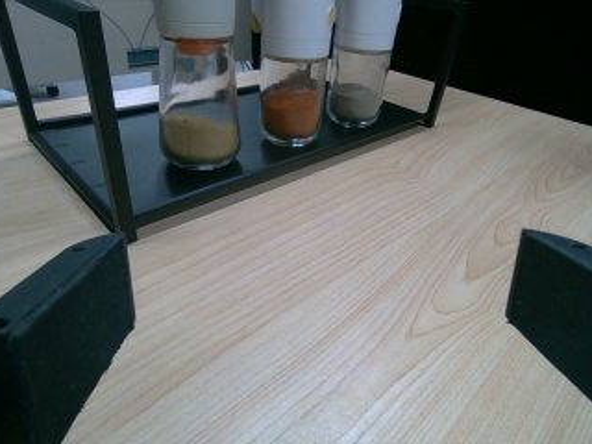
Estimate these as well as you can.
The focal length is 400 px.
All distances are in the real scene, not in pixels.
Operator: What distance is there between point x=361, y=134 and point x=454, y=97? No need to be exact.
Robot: 12in
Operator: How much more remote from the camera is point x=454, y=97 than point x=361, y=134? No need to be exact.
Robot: 8in
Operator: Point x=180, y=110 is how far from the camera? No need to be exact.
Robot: 13in
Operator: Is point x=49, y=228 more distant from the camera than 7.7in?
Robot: yes
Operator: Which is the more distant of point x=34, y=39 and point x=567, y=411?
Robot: point x=34, y=39
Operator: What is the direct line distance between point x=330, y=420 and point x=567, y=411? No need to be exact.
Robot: 5in
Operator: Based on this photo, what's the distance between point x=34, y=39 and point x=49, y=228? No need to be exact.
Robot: 57in
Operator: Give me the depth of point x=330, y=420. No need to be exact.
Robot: 8in
